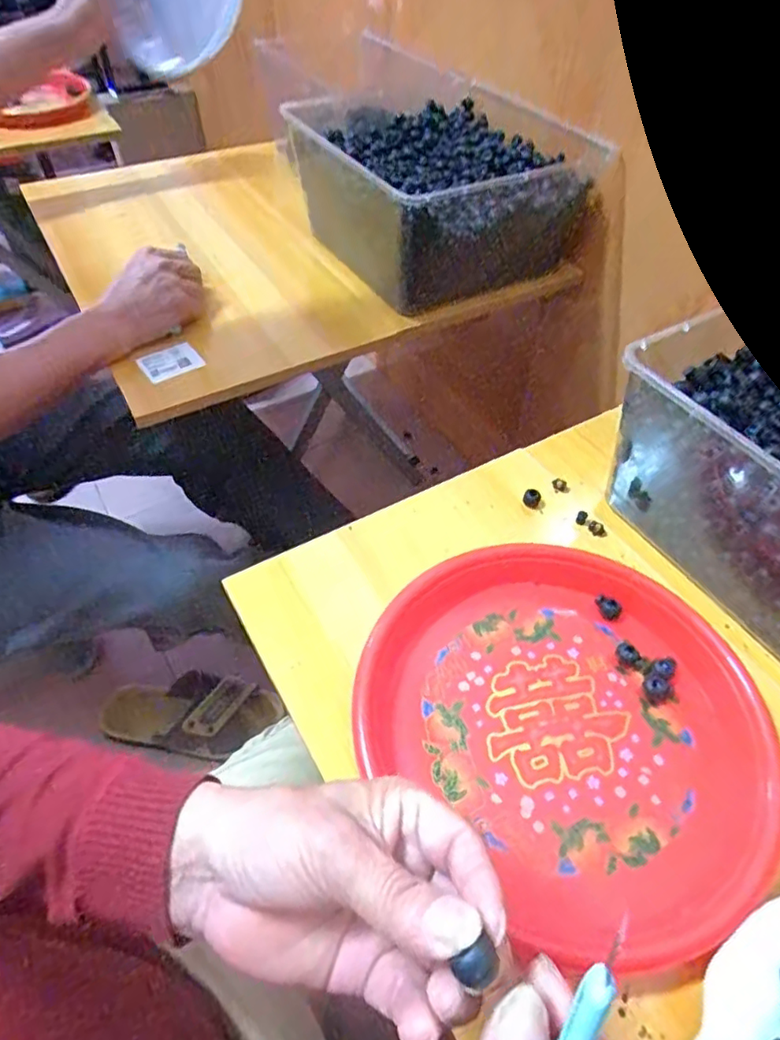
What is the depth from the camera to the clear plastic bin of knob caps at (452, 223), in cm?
77.3
